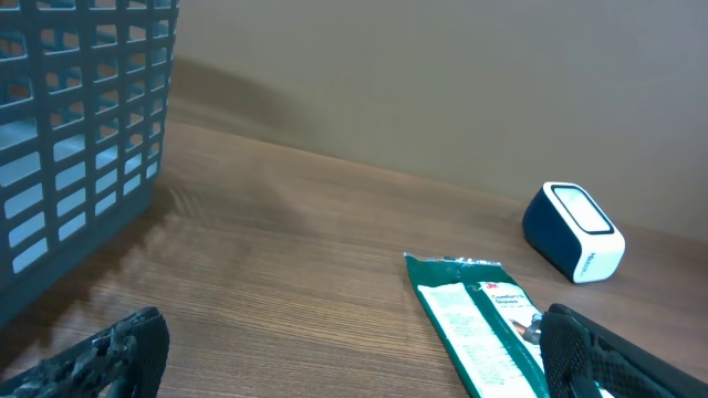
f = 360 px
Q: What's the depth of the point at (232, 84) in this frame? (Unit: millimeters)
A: About 573 millimeters.
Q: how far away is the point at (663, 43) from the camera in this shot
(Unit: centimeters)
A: It's roughly 52.1 centimeters from the lens.
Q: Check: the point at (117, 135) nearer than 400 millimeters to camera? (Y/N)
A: Y
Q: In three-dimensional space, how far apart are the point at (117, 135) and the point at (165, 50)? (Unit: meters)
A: approx 0.093 meters
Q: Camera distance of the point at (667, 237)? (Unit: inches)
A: Depth: 26.2 inches.
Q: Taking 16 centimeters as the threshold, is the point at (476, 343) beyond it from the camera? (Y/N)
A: Y
